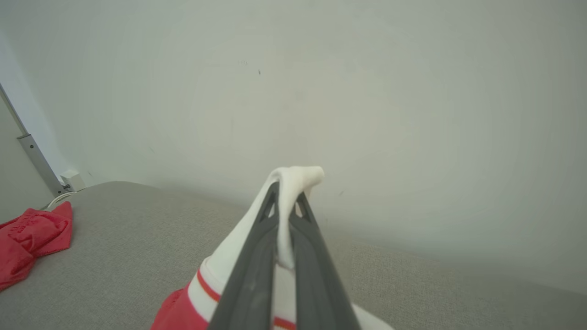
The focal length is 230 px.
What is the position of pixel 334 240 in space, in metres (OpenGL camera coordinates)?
(0.062, -0.117, -0.341)

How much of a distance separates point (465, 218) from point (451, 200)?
0.163 feet

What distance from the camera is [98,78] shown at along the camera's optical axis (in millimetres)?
493

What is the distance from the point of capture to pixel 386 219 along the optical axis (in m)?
0.467

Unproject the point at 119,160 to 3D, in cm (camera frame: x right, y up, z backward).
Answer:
(-48.2, 1.0, -60.5)

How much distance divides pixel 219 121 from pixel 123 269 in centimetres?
29.8

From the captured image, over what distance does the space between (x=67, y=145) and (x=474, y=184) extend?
1.029m

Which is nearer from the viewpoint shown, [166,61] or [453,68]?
[453,68]

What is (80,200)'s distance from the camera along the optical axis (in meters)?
0.350

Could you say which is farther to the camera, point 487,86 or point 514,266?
point 514,266

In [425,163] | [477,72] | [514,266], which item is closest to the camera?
[477,72]

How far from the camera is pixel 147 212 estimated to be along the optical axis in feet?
1.129

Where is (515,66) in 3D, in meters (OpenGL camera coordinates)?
(0.304, 0.134, -0.293)

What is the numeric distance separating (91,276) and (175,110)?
13.28 inches

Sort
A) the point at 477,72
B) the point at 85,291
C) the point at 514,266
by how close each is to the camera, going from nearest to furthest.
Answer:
the point at 85,291
the point at 477,72
the point at 514,266

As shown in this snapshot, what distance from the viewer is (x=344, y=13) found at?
0.321 metres

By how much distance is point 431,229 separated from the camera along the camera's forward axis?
1.470 ft

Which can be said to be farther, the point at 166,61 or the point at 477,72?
the point at 166,61

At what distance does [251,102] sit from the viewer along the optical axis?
0.424m

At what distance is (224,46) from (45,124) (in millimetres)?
668

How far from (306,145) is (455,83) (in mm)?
255

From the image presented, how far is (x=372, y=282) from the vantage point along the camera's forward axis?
28.2 cm

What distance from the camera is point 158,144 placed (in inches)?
21.11
